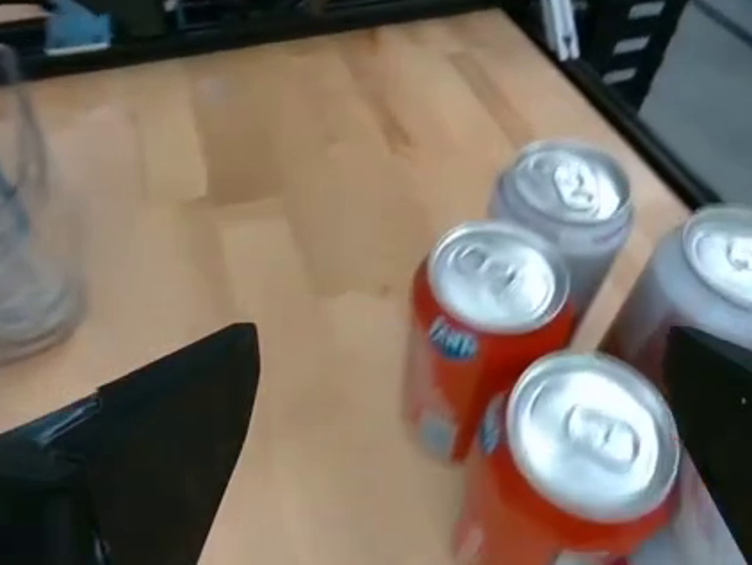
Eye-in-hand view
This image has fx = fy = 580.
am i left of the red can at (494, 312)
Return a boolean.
True

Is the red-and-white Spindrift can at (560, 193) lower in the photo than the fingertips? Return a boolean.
False.

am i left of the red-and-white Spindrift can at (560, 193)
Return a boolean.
True

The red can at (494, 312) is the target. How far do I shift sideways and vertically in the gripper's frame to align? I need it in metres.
Right by 0.028 m and down by 0.037 m.

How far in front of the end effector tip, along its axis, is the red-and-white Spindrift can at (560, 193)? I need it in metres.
~0.151 m.

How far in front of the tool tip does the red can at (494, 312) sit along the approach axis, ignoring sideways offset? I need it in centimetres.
~9.6 cm.

